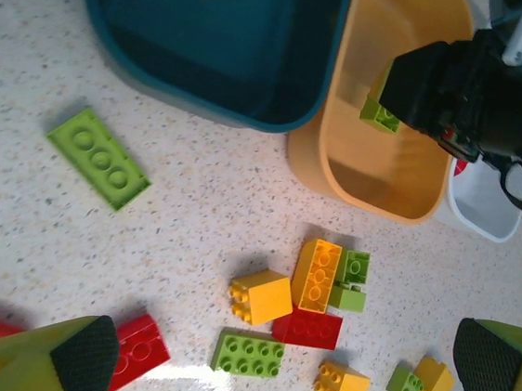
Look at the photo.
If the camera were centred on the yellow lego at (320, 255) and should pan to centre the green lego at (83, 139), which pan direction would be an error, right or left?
Right
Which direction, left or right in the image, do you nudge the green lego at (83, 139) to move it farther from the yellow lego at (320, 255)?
Left
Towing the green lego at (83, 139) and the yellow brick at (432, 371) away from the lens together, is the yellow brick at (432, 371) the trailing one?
No
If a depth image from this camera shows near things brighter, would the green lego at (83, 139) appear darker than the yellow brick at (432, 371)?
No
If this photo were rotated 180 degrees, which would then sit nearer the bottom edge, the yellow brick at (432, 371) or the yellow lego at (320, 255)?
The yellow lego
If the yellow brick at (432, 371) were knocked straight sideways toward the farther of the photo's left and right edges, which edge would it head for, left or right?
Left
